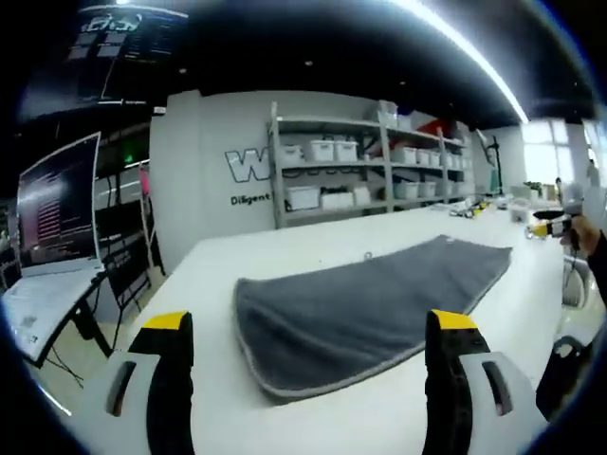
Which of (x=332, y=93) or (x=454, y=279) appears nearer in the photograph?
(x=454, y=279)

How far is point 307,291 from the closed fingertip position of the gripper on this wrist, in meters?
0.28

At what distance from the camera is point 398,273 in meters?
0.41

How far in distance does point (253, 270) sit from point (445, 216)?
3.670ft

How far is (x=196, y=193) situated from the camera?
2283mm

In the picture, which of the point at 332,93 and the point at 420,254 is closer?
the point at 420,254

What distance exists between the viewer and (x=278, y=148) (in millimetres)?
2075

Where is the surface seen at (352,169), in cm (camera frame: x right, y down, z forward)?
(72.8, -92.1, 307.1)

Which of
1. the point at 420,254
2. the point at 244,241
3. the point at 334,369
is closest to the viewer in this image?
the point at 334,369

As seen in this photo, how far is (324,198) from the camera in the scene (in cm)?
262.2

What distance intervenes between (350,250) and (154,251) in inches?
101.74

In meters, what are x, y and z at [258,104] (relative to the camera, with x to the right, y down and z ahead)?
(-0.711, -1.796, 2.509)

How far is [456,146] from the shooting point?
327.9 cm

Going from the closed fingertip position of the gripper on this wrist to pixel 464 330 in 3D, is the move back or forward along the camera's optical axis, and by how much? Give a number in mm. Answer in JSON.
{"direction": "back", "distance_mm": 60}

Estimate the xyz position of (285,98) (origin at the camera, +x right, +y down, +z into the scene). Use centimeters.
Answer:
(-33.4, -197.3, 261.9)

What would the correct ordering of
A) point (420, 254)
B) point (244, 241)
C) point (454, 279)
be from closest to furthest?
1. point (454, 279)
2. point (420, 254)
3. point (244, 241)

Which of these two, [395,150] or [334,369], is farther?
[395,150]

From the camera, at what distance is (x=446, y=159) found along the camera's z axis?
9.652 feet

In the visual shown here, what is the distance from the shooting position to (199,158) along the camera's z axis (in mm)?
2330

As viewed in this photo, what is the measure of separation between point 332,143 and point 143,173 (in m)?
2.39

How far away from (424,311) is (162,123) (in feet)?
10.20

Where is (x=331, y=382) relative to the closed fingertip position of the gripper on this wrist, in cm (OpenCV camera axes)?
(3.0, 12.0, 4.6)

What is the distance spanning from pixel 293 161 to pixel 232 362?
7.555 feet

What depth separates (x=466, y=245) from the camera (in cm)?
49.9

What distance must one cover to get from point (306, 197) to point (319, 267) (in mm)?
2063

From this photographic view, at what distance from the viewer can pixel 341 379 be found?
172mm

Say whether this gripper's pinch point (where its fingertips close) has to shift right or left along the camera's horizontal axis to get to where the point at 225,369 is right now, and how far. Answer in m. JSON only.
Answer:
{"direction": "left", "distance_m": 0.100}
